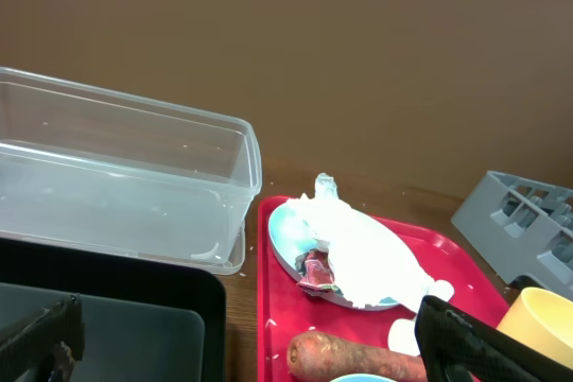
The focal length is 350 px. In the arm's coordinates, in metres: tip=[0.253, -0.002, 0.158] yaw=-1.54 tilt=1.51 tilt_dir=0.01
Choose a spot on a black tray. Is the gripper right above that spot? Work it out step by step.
Black tray: at (140, 331)
Where the gripper would land: below the picture
Offset right in the picture ≈ -0.046 m
Offset up in the picture ≈ 0.114 m
Picture right, in the arm's axes = (cos(yaw), sin(yaw)) = (cos(-1.54), sin(-1.54)) = (0.031, -1.000)
Picture up, in the arm's axes = (-sin(yaw), cos(yaw)) = (1.000, 0.031)
Move = offset right × picture right + offset up × picture up = -0.046 × (0.031, -1.000) + 0.114 × (1.000, 0.031) = (0.113, 0.050) m
Goal = tip + move = (0.253, -0.002) + (0.113, 0.050) = (0.366, 0.048) m
Distance to move = √(0.113² + 0.050²) = 0.124 m
Lined up (within 0.02 m)? 0.124 ≥ 0.02, so no
